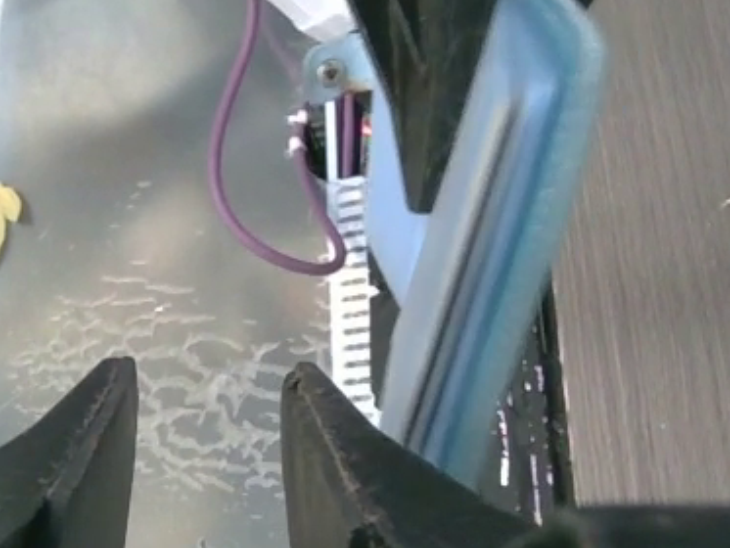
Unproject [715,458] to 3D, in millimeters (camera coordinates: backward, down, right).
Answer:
(-462, 94, 174)

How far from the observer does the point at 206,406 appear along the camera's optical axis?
1.874ft

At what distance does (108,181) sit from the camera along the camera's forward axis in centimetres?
66.4

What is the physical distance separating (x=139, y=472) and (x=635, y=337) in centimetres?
33.0

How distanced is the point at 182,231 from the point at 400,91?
1.413 ft

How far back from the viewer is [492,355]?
6.31 inches

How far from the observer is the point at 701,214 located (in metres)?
0.498

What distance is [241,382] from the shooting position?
0.567m

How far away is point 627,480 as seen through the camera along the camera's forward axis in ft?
1.547

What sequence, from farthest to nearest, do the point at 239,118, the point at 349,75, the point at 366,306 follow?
the point at 239,118 → the point at 366,306 → the point at 349,75

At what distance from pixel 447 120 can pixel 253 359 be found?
0.396 meters

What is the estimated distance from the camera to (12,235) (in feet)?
2.254

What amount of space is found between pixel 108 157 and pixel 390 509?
25.13 inches

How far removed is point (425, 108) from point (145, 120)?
20.21 inches

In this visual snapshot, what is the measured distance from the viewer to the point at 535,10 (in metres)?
0.163

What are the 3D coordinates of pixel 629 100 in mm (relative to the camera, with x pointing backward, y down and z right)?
(-532, -102, 153)

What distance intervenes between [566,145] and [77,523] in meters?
0.100

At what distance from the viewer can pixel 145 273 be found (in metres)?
0.623

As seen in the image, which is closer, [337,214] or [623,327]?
[623,327]

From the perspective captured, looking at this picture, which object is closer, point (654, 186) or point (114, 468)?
point (114, 468)

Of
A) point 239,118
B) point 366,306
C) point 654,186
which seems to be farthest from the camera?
point 239,118

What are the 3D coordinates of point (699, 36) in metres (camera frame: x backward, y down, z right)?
(-0.528, -0.138, 0.190)

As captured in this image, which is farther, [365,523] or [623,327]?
[623,327]
